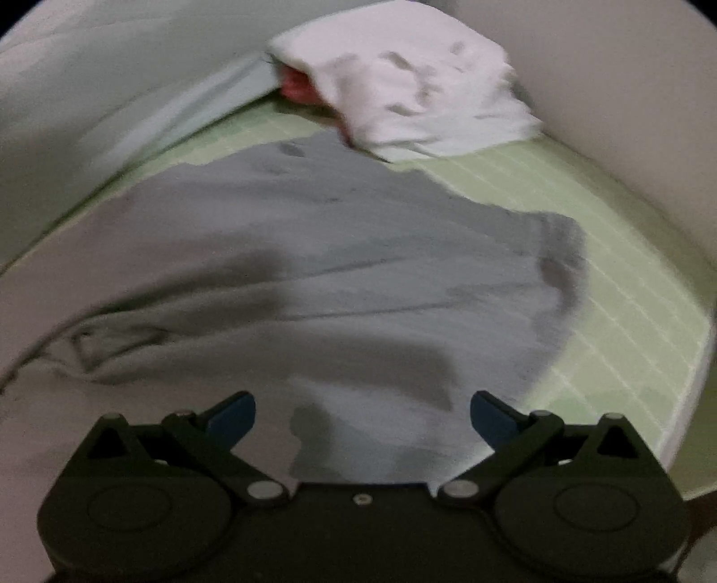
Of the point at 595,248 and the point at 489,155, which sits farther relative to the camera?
the point at 489,155

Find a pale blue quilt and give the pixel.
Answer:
[112, 89]

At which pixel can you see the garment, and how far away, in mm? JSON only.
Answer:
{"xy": [341, 269], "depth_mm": 212}

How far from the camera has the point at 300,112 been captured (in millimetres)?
422

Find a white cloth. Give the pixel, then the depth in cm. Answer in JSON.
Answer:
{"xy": [403, 85], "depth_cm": 27.4}

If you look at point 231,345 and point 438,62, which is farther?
point 438,62

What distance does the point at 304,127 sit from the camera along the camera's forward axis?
38.7 cm

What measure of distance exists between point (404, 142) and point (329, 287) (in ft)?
0.620

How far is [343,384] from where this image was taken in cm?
17.5

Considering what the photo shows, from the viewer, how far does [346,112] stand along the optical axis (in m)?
0.315

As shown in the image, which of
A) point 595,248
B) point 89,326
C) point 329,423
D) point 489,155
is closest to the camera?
point 329,423

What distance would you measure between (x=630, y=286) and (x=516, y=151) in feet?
0.713

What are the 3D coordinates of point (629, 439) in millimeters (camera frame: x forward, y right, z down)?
(63, 70, 34)

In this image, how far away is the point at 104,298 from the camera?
204mm

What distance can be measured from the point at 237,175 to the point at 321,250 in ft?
0.586

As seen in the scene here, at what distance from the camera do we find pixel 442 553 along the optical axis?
0.040m

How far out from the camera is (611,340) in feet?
0.621

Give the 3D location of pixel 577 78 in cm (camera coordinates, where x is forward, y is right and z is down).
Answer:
(29.4, 27.9, -30.3)

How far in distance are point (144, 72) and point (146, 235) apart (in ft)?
0.764

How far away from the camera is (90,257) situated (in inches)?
10.16
